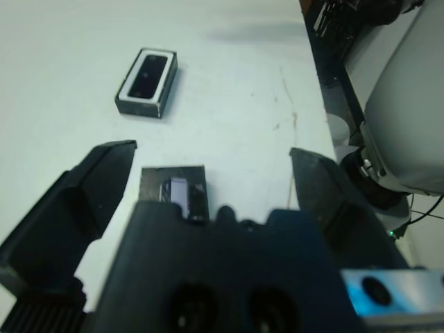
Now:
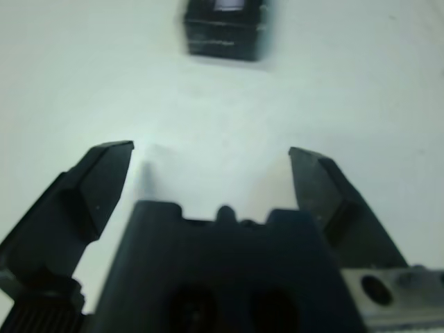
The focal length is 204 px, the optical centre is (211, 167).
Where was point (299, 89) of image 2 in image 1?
[188, 137]
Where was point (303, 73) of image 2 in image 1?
[191, 127]
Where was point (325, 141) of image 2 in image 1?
hidden
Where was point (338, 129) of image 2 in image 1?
[210, 160]
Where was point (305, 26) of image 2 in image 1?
[196, 98]
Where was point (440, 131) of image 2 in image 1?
[272, 158]
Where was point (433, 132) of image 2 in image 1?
[267, 159]
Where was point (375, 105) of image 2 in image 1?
[233, 145]
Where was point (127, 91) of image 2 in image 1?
[69, 139]
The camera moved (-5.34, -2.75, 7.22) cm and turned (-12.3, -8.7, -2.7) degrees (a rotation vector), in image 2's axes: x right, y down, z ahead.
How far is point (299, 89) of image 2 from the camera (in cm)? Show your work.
Match in image 1: (188, 137)
Lens distortion: small
With the camera's turn undone = (188, 137) rotated by (12.3, 8.7, 2.7) degrees = (221, 90)
Shift in x = 221 - 299 = -78 px
Pixels from centre = 221 - 211 = 10 px
Depth = (focal length * move right - pixels from centre * move ahead) / shift = (204 * (-5.34) - 10 * 7.22) / (-78) = (-1089.36 - 72.2) / (-78) = -1161.56 / (-78) = 14.9 cm
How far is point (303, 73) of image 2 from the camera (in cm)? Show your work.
Match in image 1: (191, 127)
Lens distortion: small
With the camera's turn undone = (191, 127) rotated by (12.3, 8.7, 2.7) degrees = (225, 79)
Shift in x = 225 - 303 = -78 px
Pixels from centre = 225 - 211 = 14 px
Depth = (focal length * move right - pixels from centre * move ahead) / shift = (204 * (-5.34) - 14 * 7.22) / (-78) = (-1089.36 - 101.08) / (-78) = -1190.44 / (-78) = 15.3 cm
